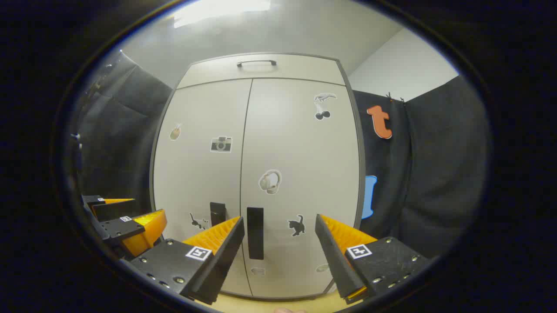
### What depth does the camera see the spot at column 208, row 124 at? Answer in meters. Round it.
0.29 m

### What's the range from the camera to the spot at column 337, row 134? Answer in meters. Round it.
0.28 m

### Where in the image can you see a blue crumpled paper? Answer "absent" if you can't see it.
absent

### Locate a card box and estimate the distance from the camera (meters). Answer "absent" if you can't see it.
absent

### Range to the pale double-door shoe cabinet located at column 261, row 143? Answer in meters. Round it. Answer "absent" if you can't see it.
0.27 m

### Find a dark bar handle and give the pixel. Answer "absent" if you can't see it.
column 273, row 62

